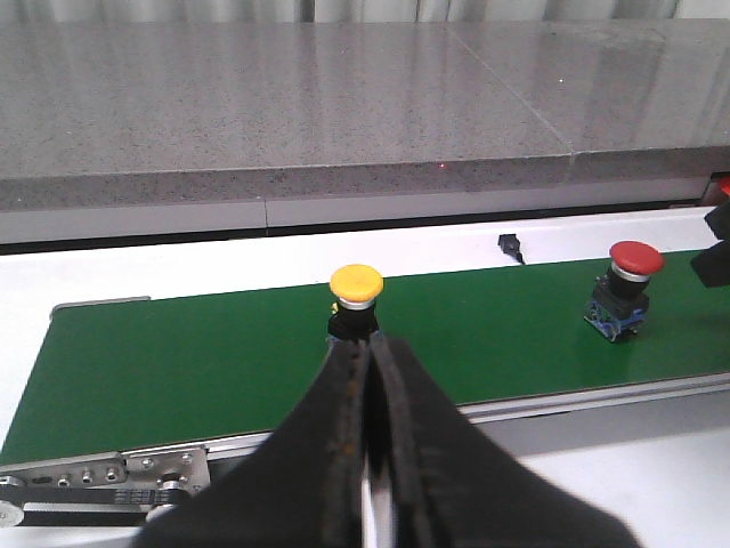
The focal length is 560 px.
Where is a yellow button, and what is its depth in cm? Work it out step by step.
Location: (356, 282)
Endpoints: (330, 283), (382, 283)
Span in pixels = 382 - 330 = 52 px
Physical span ≈ 3.5 cm
Depth = focal length * physical span / span in pixels = 560 * 3.5 / 52 = 37.7 cm
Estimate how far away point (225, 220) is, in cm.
66.5
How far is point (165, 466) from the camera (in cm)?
36.9
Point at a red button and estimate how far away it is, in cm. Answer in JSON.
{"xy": [637, 257], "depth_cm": 41.7}
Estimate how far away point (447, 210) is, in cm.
70.4
